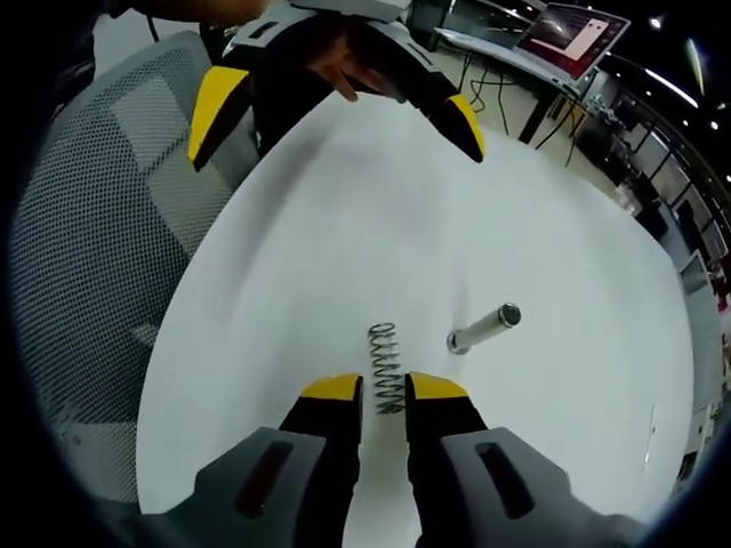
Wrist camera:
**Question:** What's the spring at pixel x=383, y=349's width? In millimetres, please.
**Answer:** around 17 mm

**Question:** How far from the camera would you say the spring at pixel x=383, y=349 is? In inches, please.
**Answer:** around 5.3 in

